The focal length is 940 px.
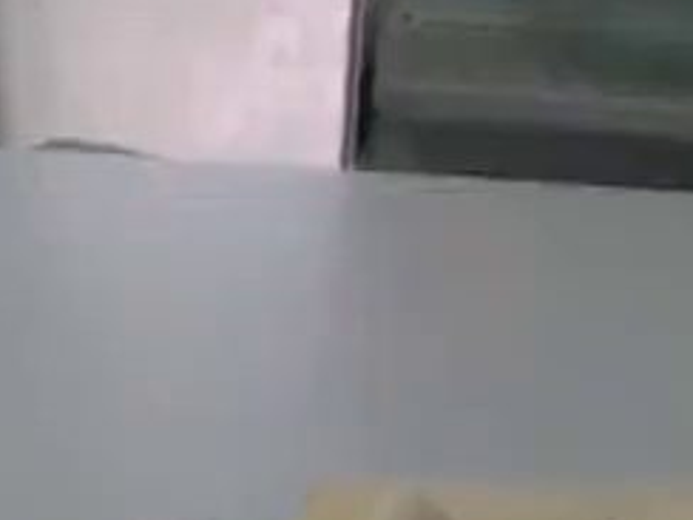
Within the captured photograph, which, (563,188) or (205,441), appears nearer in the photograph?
(205,441)

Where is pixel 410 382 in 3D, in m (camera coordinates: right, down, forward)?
(0.025, 0.047, 0.360)

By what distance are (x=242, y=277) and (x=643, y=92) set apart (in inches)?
33.88

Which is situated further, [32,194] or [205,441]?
[32,194]

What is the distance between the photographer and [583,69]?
4.126ft

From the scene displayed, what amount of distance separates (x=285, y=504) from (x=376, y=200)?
0.291 meters

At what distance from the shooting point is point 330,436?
0.321 metres

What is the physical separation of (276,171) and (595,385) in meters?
0.285

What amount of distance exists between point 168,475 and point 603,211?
35.5 cm

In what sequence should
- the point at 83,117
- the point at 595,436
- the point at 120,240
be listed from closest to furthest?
the point at 595,436
the point at 120,240
the point at 83,117

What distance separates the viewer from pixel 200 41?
1.696m

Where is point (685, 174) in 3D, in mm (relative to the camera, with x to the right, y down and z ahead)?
(545, -135, 1510)

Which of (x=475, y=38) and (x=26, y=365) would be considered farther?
(x=475, y=38)

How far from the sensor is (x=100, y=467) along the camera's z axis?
297 mm

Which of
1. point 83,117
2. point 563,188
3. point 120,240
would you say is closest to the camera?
point 120,240

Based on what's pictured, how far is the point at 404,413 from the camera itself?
1.109 feet

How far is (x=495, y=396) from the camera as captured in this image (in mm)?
355

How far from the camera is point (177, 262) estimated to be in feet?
1.481

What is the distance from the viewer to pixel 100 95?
1747 millimetres

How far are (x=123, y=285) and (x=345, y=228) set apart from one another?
0.135m

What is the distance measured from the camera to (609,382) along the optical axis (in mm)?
371

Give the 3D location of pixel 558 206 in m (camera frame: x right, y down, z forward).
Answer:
(0.128, -0.032, 0.569)

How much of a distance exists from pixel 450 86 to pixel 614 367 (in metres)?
0.791
